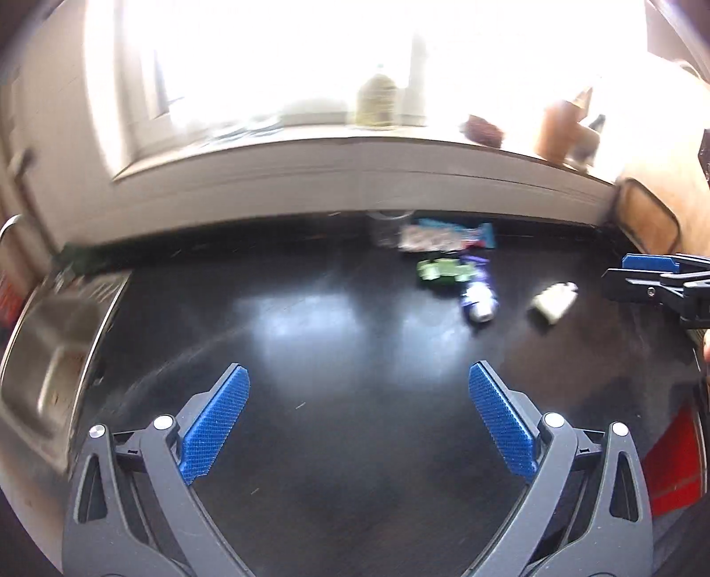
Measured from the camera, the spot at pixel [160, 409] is 0.241 meters away.
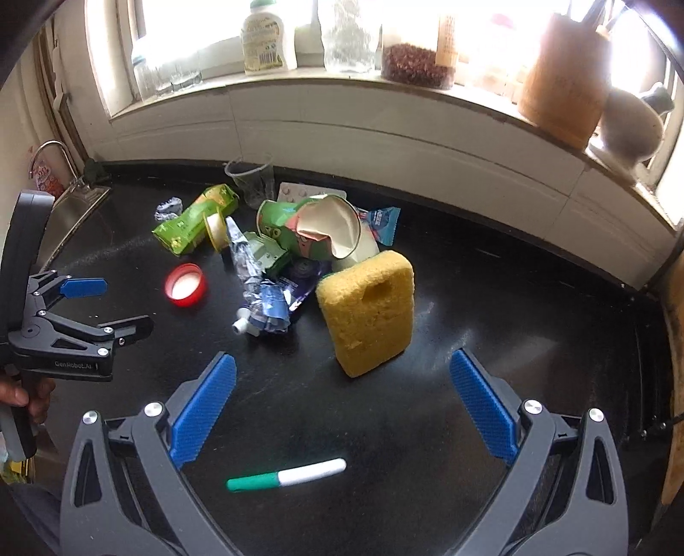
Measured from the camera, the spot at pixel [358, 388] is 0.215 meters away.
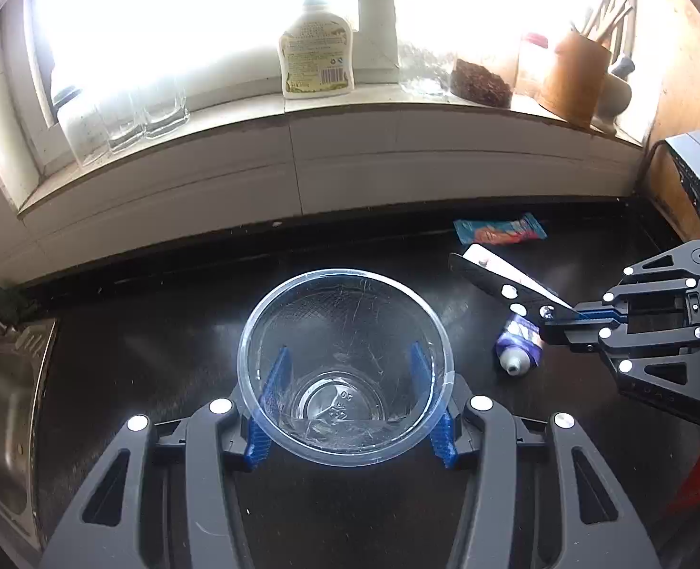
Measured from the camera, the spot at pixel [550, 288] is 0.322 meters away.
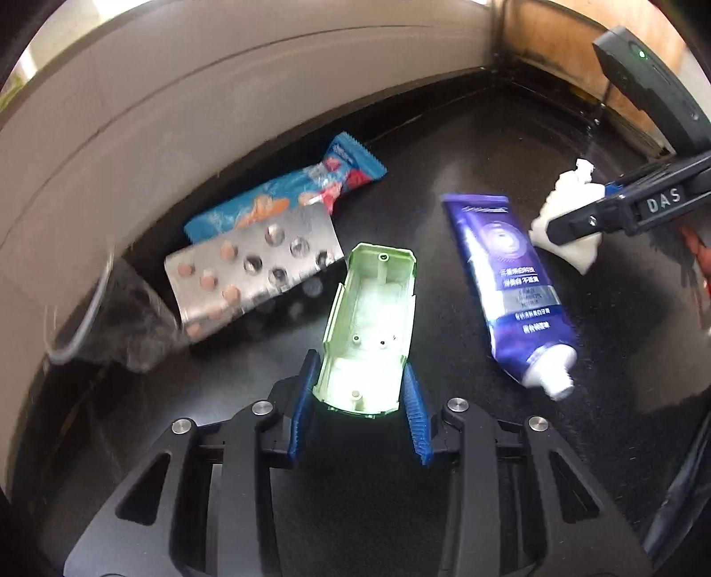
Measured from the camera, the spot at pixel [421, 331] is 0.141 meters away.
